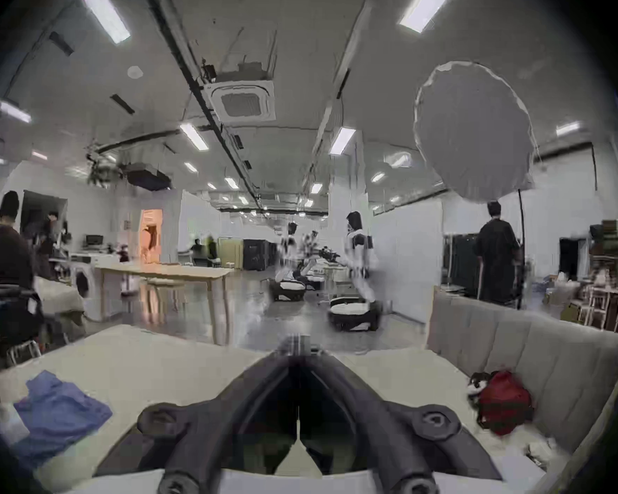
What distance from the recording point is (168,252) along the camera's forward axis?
230.83 inches

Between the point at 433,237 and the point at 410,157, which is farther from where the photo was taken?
the point at 410,157

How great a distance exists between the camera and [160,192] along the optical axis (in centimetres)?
586.9

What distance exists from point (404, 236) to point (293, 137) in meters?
5.428

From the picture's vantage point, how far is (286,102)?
180.82 inches

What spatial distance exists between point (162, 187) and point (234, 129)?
330.9 cm

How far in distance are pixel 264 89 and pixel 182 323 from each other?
344.7 centimetres

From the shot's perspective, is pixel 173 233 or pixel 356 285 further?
pixel 173 233

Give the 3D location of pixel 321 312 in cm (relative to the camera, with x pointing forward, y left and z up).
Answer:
(318.4, -22.2, -109.1)

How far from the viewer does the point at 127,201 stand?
520.2cm

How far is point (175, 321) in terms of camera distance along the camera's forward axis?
218.4cm

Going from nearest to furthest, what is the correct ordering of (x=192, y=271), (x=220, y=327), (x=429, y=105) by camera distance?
(x=429, y=105) → (x=192, y=271) → (x=220, y=327)

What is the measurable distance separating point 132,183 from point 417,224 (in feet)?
26.583

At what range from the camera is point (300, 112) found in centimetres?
500.2

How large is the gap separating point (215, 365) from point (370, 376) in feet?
2.311

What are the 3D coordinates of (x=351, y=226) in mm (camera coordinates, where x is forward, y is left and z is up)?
(2584, -566, 272)

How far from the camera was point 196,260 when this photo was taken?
578.0 cm

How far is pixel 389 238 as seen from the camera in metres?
3.335

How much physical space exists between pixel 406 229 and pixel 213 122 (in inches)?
167.04

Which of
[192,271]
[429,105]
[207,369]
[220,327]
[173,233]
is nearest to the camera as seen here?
[207,369]

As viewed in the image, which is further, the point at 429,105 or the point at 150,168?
the point at 150,168

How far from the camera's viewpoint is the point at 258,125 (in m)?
5.658

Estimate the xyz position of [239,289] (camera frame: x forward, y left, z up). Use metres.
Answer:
(4.636, 1.722, -1.057)
